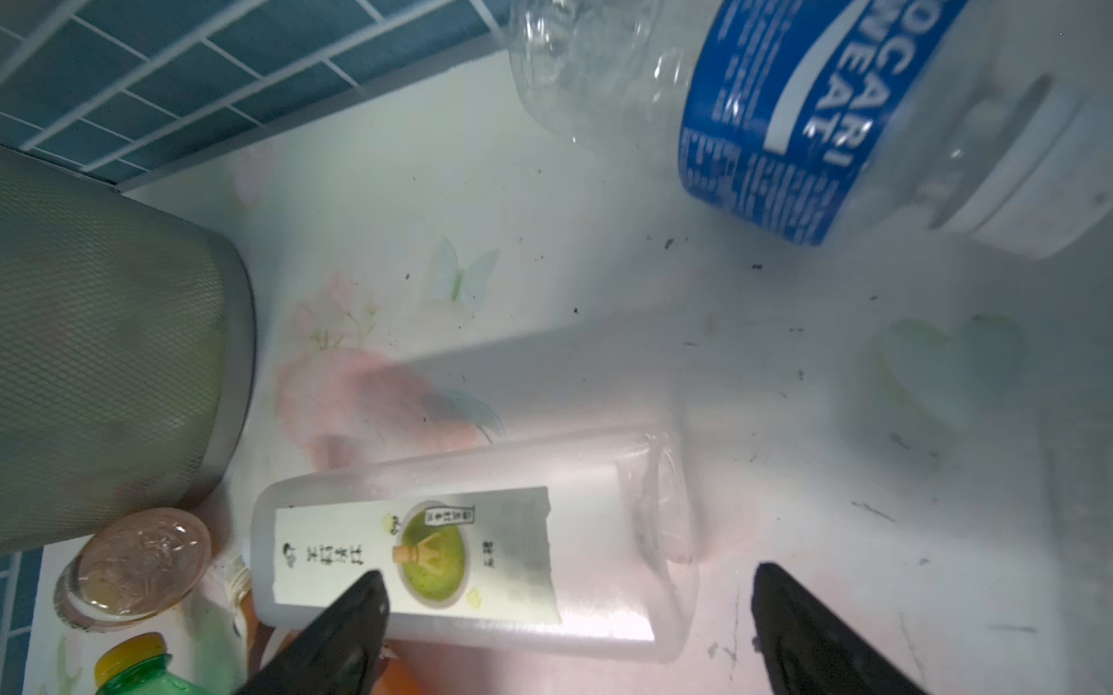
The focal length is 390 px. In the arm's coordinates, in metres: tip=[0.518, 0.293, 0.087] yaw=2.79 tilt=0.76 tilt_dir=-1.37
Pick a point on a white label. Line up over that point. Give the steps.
White label: pixel (458, 551)
Going straight down, the gripper lands at: (575, 577)
Offset right in the image ≈ -0.037 m
Offset up in the image ≈ 0.002 m
Image right, in the arm's axes = (cos(yaw), sin(yaw)) = (cos(2.79), sin(2.79)) = (-0.939, 0.344)
Image up, in the arm's axes = (-sin(yaw), cos(yaw)) = (-0.344, -0.939)
Move = offset right × image right + offset up × image up = -0.037 × (-0.939, 0.344) + 0.002 × (-0.344, -0.939) = (0.034, -0.015) m
Target = tip + move = (0.518, 0.293) + (0.034, -0.015) = (0.552, 0.278) m
Distance to move = √(0.034² + (-0.015)²) = 0.037 m
Lined up already (within 0.02 m)? 0.037 ≥ 0.02, so no
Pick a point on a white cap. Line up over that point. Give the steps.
White cap: pixel (1029, 208)
Going straight down, the gripper lands at: (575, 577)
Offset right in the image ≈ 0.103 m
Offset up in the image ≈ 0.080 m
Image right, in the arm's axes = (cos(yaw), sin(yaw)) = (cos(2.79), sin(2.79)) = (-0.939, 0.344)
Image up, in the arm's axes = (-sin(yaw), cos(yaw)) = (-0.344, -0.939)
Move = offset right × image right + offset up × image up = 0.103 × (-0.939, 0.344) + 0.080 × (-0.344, -0.939) = (-0.124, -0.040) m
Target = tip + move = (0.518, 0.293) + (-0.124, -0.040) = (0.394, 0.253) m
Distance to move = √((-0.124)² + (-0.040)²) = 0.130 m
Lined up already (within 0.02 m)? 0.130 ≥ 0.02, so no
